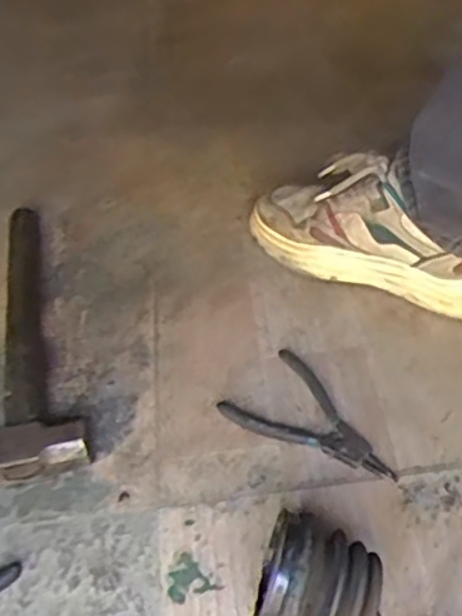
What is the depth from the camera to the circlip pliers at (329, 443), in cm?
64.7
